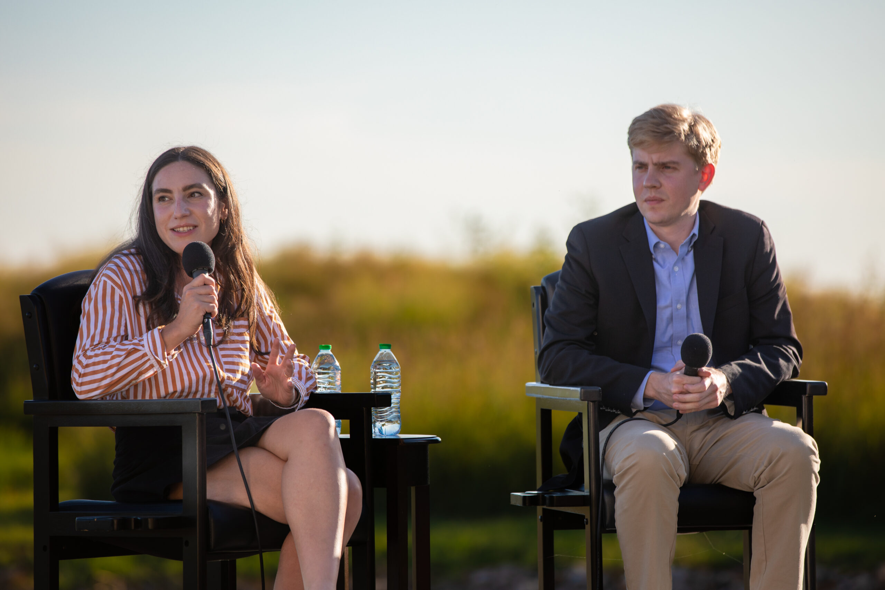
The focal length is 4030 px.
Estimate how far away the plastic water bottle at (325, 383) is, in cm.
837.0
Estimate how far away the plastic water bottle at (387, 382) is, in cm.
844.1
